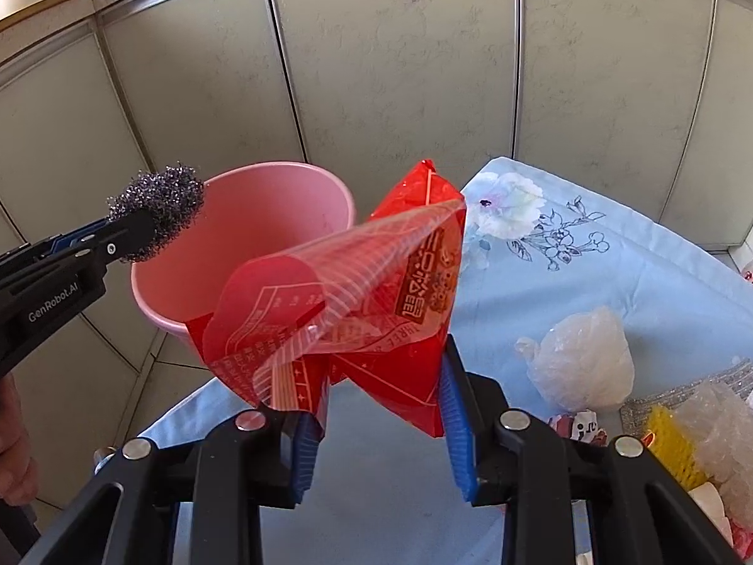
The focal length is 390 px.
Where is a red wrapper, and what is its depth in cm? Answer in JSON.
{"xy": [361, 303], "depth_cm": 9.7}
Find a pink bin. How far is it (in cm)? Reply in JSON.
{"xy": [262, 209], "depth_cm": 43.8}
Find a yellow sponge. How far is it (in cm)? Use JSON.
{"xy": [668, 445], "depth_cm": 14.0}
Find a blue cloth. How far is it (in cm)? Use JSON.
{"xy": [381, 561], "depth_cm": 15.0}
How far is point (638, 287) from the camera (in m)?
0.248
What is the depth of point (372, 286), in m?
0.094
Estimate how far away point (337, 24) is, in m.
0.548
